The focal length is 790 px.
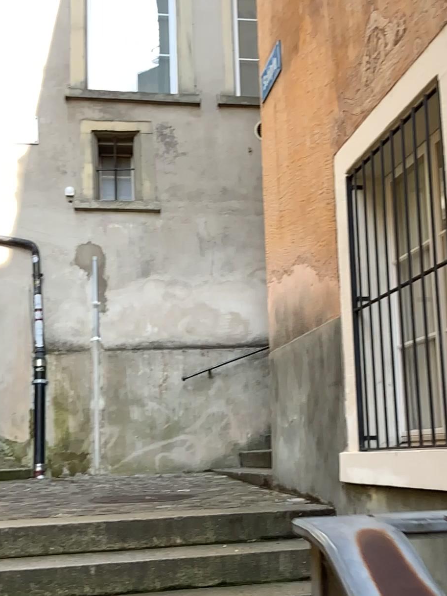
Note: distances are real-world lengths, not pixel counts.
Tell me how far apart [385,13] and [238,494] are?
2.55 meters

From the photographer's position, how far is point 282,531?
159 inches

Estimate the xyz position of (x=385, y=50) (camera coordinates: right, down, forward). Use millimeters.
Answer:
(721, -1100, 3560)

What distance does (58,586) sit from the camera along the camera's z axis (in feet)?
11.6

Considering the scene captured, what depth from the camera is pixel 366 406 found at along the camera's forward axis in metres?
3.83

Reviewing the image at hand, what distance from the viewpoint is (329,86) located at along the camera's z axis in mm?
4219

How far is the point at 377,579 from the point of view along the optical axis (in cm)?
44

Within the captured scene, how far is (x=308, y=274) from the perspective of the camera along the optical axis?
4723mm

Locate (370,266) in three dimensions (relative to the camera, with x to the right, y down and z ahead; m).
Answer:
(0.76, -0.16, 4.08)

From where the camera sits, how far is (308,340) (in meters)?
4.62

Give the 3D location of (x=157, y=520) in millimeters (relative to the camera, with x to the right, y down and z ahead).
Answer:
(-337, 1129, 3948)

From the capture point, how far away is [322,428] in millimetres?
4239

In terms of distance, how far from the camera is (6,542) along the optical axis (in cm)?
382

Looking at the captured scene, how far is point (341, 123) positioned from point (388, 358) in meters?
1.22
